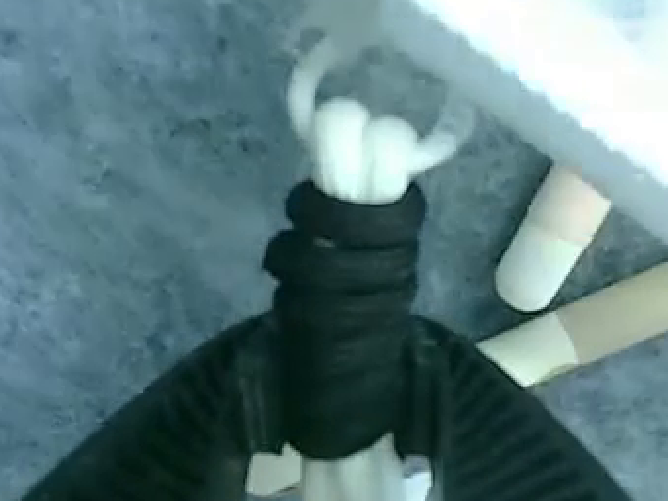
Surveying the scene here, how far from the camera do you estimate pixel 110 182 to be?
155 millimetres

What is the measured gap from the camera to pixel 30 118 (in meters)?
0.152

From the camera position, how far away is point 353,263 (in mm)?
110

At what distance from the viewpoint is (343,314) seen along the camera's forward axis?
4.39 inches

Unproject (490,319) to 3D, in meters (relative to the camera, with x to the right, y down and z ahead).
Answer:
(0.029, 0.013, 0.163)

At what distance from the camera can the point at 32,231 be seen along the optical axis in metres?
0.158

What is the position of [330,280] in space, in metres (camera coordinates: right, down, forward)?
(0.000, 0.004, 0.110)

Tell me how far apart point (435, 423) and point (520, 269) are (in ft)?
0.160

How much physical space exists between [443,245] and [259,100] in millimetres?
42

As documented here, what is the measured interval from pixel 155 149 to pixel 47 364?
46 millimetres

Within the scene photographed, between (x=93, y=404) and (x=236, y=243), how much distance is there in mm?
41

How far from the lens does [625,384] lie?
16.6 cm

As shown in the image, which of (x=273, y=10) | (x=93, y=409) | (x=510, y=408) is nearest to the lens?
(x=510, y=408)

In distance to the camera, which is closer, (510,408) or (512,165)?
(510,408)

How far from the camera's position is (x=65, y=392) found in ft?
0.553

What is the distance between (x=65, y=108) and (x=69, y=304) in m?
0.035

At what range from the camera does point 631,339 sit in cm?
15.3

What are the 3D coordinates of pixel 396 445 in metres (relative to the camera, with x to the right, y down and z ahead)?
(0.008, 0.025, 0.116)

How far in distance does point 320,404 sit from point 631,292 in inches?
2.63

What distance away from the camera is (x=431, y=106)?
14.9 centimetres

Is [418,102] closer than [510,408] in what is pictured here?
No

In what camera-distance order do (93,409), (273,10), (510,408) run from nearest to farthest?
(510,408) < (273,10) < (93,409)

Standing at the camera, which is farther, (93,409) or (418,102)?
(93,409)
